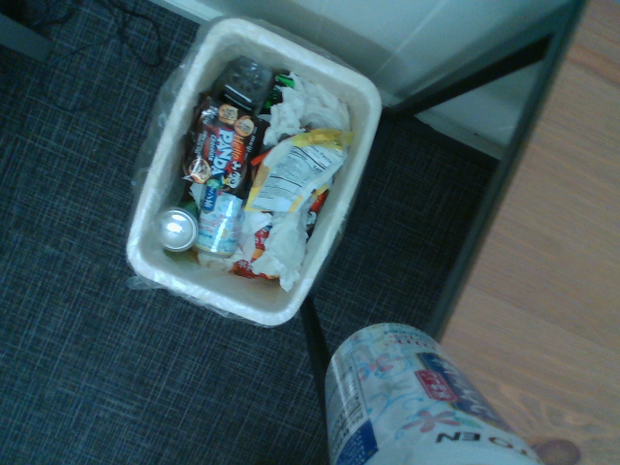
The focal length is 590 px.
- For this image, determine the depth of the trash bin at x=341, y=189. Report lengths in centimetres. Just the number.
= 67.4
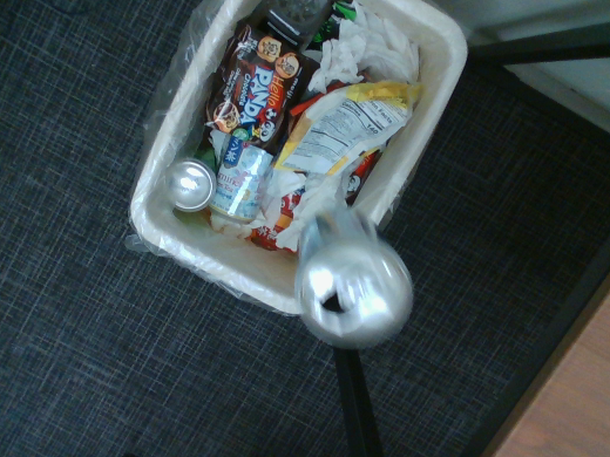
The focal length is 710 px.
- For this image, determine the depth of the trash bin at x=445, y=66. Report lengths in centimetres. Just the number.
= 63.0
